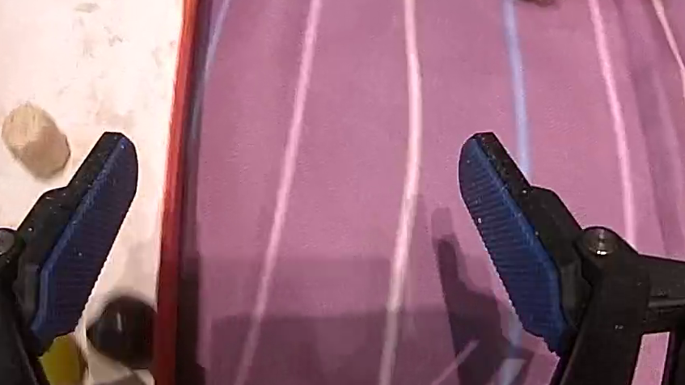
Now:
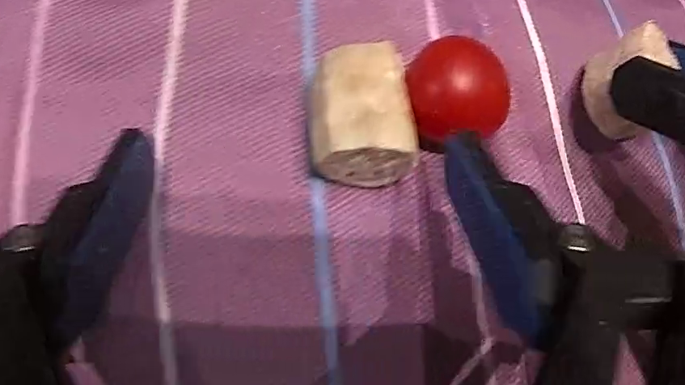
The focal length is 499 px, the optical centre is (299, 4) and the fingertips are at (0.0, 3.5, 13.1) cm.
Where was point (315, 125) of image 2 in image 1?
out of view
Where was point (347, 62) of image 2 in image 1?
out of view
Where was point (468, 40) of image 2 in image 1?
out of view
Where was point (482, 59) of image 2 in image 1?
out of view
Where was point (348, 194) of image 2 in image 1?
[527, 3]
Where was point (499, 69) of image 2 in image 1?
out of view
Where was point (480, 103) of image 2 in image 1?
out of view
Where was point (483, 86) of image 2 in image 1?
out of view
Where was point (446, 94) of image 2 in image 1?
out of view
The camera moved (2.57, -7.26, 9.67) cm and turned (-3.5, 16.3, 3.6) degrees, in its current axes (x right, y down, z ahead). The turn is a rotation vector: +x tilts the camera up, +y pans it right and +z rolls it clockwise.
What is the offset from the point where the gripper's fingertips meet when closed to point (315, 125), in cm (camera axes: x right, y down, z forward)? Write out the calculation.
Same point in image 1: out of view, so can't triangulate
Depth ≈ 12.7 cm
Right of the camera = (x - centre x) × depth / focal length = (315 - 299) × 12.7 / 499 = 0.4 cm
Down from the camera = (y - centre y) × depth / focal length = (125 - 4) × 12.7 / 499 = 3.1 cm
From the fingertips = (right, down, depth) - fingertips = (0.4, 3.1, 12.7) - (0.0, 3.5, 13.1) = (0.4, -0.4, -0.4) cm
Between the fingers? yes
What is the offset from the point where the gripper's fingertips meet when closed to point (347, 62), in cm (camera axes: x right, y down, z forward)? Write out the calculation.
Same point in image 1: out of view, so can't triangulate
Depth ≈ 13.2 cm
Right of the camera = (x - centre x) × depth / focal length = (347 - 299) × 13.2 / 499 = 1.3 cm
Down from the camera = (y - centre y) × depth / focal length = (62 - 4) × 13.2 / 499 = 1.5 cm
From the fingertips = (right, down, depth) - fingertips = (1.3, 1.5, 13.2) - (0.0, 3.5, 13.1) = (1.3, -2.0, 0.1) cm
Between the fingers? no
